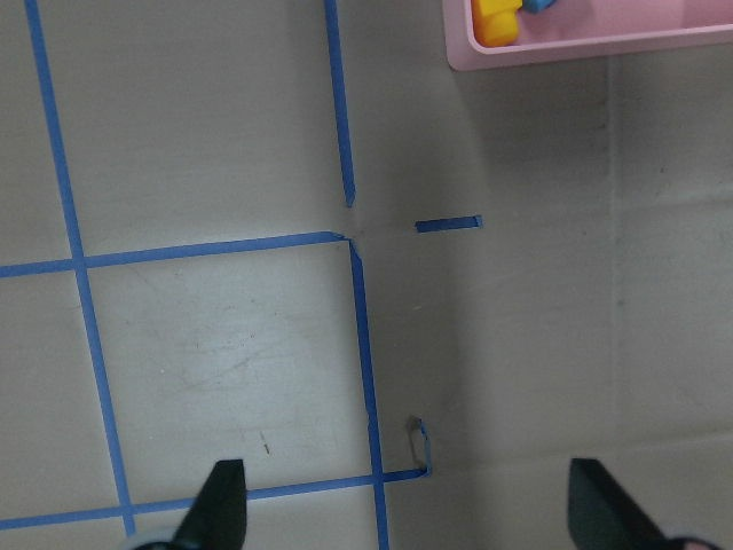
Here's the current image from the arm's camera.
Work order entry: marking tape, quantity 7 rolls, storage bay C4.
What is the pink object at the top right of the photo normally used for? Holding or storing items
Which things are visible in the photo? Pink container, yellow object, blue object, blue tape lines, gripper fingers, pale surface
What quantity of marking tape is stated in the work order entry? 7 rolls
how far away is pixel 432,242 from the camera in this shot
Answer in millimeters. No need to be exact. The camera is 481 millimetres from pixel 432,242.
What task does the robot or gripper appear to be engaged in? Possibly picking or placing objects; unclear
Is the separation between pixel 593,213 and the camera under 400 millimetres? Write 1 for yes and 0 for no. 0
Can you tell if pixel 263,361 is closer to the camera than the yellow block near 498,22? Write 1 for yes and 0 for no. 0
